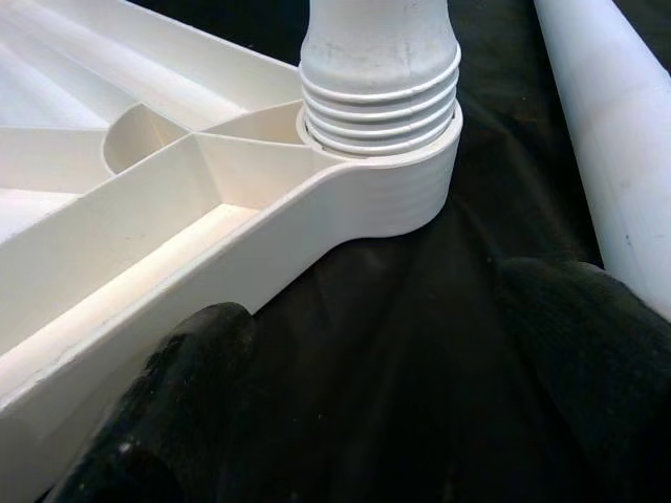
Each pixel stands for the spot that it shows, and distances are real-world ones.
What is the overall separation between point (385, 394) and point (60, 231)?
112 millimetres

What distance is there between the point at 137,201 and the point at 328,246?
70 mm

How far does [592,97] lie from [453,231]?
8.0 cm

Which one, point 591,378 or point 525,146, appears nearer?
point 591,378

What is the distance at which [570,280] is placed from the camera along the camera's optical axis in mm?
79

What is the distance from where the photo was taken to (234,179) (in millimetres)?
158

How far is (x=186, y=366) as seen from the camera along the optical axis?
0.069 meters

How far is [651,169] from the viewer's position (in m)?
0.123

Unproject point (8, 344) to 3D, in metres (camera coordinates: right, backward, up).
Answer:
(-0.102, -0.130, -0.030)

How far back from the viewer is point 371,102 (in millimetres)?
111

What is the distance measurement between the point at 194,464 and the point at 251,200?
4.27 inches

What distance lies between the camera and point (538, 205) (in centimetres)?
15.7

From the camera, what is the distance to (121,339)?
0.288 feet

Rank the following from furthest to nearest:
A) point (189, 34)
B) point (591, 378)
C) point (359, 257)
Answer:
point (189, 34) > point (359, 257) > point (591, 378)

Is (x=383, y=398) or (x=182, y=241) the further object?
(x=182, y=241)

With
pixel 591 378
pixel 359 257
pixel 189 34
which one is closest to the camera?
pixel 591 378

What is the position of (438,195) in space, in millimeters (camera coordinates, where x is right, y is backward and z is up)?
(34, -143, 18)

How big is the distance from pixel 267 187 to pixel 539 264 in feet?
0.311

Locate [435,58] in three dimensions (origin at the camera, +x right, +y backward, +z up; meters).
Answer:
(0.025, -0.109, 0.049)

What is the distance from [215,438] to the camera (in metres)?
0.071

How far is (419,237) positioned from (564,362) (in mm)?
84

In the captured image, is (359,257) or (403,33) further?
(359,257)

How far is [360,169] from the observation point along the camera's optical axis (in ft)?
0.399
